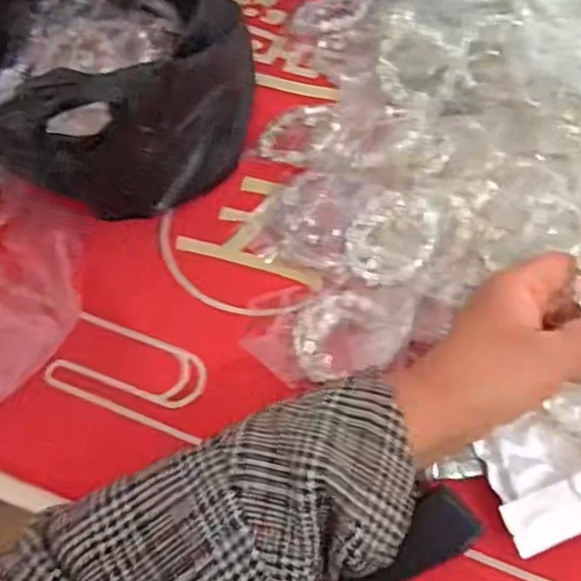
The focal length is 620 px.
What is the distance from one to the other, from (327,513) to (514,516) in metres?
0.10

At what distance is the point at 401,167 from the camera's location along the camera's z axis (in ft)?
1.37

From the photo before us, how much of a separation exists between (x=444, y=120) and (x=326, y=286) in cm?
15.3

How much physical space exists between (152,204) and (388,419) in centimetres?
23.1

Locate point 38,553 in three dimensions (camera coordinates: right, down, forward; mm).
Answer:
(-109, 114, 278)

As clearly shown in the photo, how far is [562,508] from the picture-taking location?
1.024ft

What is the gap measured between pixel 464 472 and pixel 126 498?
0.18 metres

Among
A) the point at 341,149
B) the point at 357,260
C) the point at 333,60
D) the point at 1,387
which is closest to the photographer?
the point at 1,387

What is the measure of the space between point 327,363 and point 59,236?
180mm

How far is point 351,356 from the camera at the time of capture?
1.209 feet

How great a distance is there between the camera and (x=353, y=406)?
293 mm

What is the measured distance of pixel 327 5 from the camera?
539 millimetres

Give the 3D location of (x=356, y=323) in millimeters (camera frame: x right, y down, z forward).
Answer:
(40, 20, 376)

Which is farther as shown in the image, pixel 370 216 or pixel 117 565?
pixel 370 216

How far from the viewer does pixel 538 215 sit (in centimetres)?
37.1

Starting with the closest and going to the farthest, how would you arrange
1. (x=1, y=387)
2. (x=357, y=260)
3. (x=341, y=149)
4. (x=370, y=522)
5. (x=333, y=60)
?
(x=370, y=522) < (x=1, y=387) < (x=357, y=260) < (x=341, y=149) < (x=333, y=60)

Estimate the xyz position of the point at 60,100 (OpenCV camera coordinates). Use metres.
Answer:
(-0.102, -0.085, 0.280)

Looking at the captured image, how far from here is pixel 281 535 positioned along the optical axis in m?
0.27

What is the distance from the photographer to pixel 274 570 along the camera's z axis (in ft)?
0.89

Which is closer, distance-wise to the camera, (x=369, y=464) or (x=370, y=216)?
(x=369, y=464)

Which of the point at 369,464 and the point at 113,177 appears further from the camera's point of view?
the point at 113,177

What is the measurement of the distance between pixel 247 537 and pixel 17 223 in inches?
10.28

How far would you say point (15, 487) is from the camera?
393 millimetres
